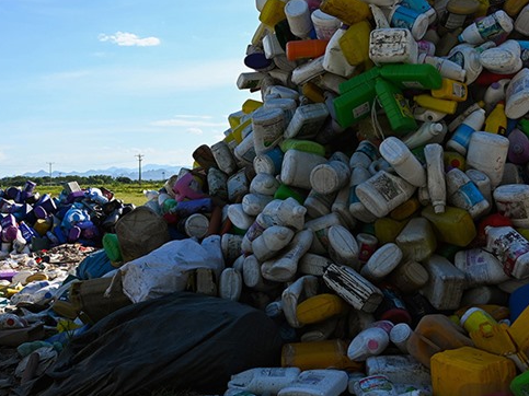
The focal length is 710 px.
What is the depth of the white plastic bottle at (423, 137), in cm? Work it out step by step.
Edges: (403, 140), (447, 128)
Real size ≈ 30.6 cm
Apparent size = √((447 - 403)² + (140 - 128)²) = 46 px
Distance from the camera = focal length · real size / apparent size = 710 · 30.6 / 46 = 472.3 cm
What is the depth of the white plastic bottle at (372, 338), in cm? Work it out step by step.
Edges: (346, 354), (393, 326)
Real size ≈ 30.6 cm
Apparent size = √((393 - 346)² + (354 - 326)²) = 55 px
Distance from the camera = focal length · real size / apparent size = 710 · 30.6 / 55 = 395.0 cm
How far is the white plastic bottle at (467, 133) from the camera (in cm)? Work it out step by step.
Edges: (481, 108), (453, 150)
Real size ≈ 34.7 cm
Apparent size = √((481 - 453)² + (150 - 108)²) = 50 px
Distance from the camera = focal length · real size / apparent size = 710 · 34.7 / 50 = 492.7 cm
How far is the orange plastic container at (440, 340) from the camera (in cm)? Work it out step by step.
Edges: (407, 351), (459, 325)
Real size ≈ 31.6 cm
Apparent size = √((459 - 407)² + (351 - 325)²) = 58 px
Distance from the camera = focal length · real size / apparent size = 710 · 31.6 / 58 = 386.8 cm
